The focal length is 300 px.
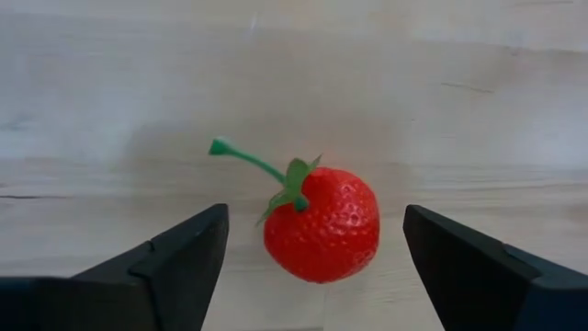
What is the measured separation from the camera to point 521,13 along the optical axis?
0.353 feet

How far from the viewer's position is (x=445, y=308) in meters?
0.08

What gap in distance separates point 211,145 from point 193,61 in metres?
0.03

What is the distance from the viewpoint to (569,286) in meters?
0.05

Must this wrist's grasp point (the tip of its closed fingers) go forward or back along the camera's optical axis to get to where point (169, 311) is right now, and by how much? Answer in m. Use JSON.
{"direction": "back", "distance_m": 0.044}

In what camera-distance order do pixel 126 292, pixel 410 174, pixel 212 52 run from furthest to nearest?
pixel 410 174, pixel 212 52, pixel 126 292

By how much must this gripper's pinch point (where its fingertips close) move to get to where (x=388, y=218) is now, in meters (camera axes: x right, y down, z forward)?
(0.028, 0.001, 0.012)

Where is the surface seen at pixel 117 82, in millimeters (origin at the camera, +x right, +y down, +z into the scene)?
(-59, -28, 97)

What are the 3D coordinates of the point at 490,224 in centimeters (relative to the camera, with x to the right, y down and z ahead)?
(8.5, 2.5, 12.9)

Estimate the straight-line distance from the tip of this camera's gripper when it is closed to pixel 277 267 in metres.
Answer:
0.03

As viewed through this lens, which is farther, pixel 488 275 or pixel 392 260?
pixel 392 260

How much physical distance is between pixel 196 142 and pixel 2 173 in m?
0.06

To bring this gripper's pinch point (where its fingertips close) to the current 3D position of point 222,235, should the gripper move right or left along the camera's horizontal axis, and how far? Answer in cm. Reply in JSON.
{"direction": "left", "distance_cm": 3.5}

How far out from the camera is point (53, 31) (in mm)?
91

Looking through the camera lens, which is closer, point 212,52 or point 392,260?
point 212,52

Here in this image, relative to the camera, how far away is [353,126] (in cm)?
11.1

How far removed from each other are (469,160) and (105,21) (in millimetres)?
140

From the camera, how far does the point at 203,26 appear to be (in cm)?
9.6

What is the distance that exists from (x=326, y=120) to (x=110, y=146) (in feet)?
0.25

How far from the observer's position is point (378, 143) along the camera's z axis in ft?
0.37

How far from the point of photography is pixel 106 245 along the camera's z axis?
4.32 inches

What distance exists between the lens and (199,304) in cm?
8.2

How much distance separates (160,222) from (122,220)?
13 millimetres

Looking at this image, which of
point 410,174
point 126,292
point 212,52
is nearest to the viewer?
point 126,292

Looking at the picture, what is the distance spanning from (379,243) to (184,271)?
8.2 centimetres

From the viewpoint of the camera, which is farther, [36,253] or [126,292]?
[36,253]

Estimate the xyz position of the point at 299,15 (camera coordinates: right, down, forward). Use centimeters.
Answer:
(0.1, -5.1, 9.9)
